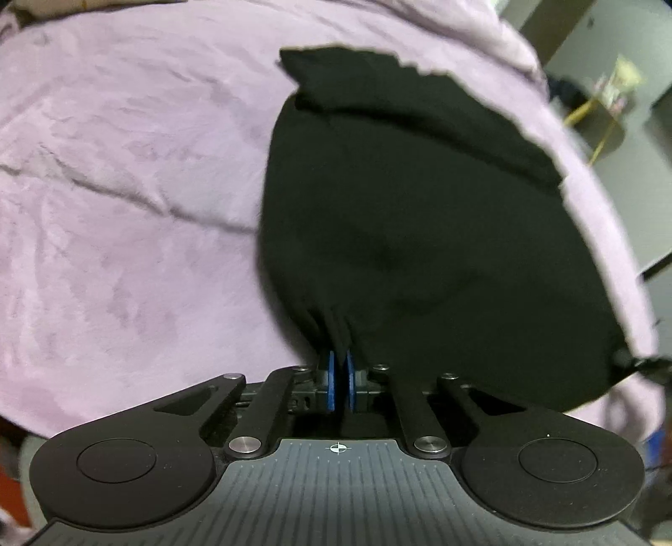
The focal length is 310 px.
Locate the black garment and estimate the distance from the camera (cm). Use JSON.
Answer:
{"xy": [420, 234], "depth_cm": 22.5}

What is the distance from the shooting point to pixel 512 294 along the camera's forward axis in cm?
23.7

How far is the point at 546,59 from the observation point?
6.655ft

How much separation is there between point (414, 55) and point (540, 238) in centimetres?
43.3

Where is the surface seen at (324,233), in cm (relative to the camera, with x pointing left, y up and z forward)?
(0.9, 2.8, 20.4)

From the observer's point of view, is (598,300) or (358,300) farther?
(598,300)

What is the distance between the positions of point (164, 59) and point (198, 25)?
148 mm

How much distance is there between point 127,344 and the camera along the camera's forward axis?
0.14 metres

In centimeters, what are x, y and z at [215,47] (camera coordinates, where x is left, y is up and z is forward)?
(15.7, 29.6, 30.2)

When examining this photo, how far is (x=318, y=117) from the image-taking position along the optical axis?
26.0cm

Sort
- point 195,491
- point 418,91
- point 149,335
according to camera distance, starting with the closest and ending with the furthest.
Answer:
point 195,491
point 149,335
point 418,91

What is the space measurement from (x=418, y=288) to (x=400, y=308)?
26 mm

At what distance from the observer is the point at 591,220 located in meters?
0.40

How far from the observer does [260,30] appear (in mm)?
363

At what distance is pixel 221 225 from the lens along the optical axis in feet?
0.65

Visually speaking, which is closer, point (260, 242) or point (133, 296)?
point (133, 296)

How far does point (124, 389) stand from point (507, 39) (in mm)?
1253

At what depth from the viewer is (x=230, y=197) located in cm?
20.1

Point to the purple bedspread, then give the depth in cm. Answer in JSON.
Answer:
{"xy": [125, 189], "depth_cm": 17.6}
